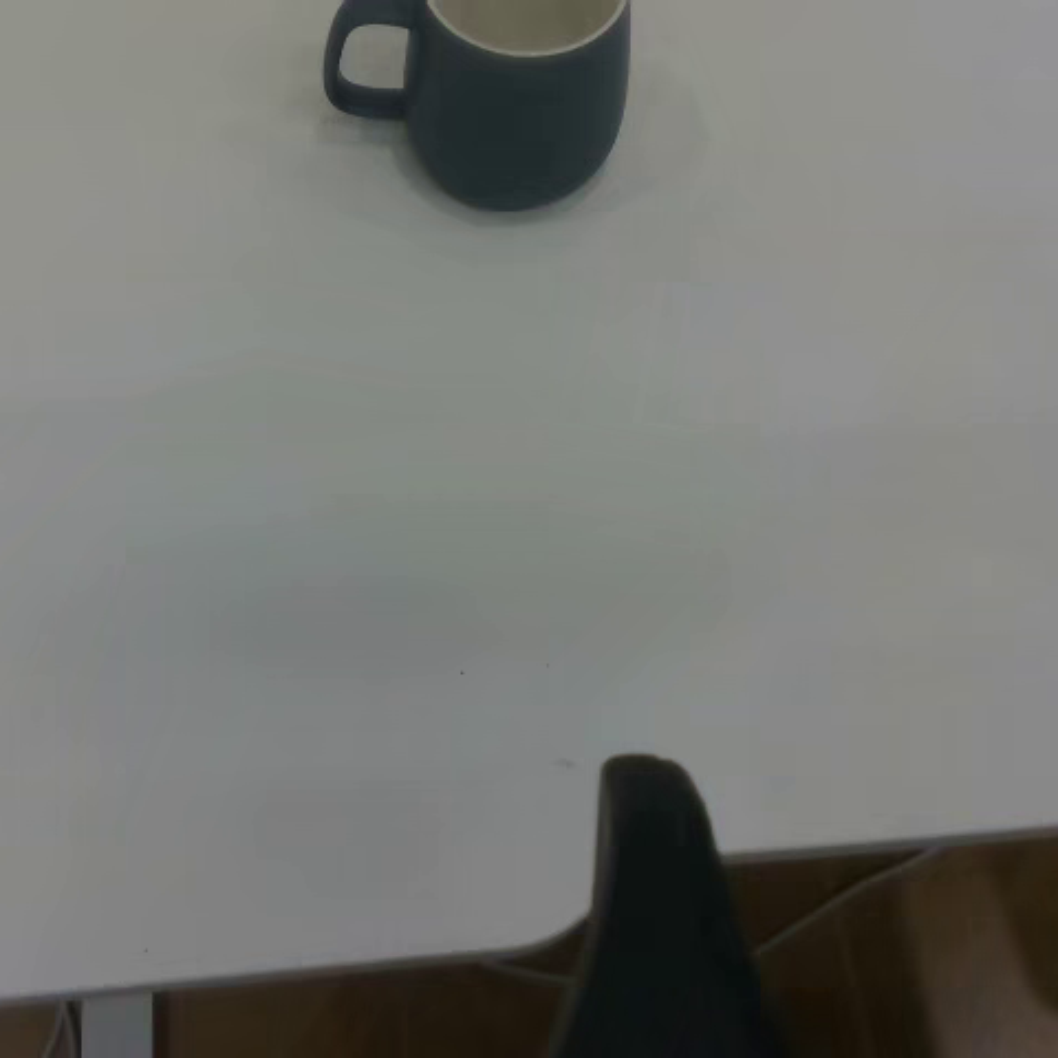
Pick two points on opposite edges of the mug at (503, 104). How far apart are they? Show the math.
True size ~ 12.5 cm
Endpoints: (333, 104), (622, 104)
Apparent size = 622 - 333 = 289 px
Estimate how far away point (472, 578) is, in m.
0.510
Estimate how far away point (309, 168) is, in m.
0.592
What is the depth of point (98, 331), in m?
0.554
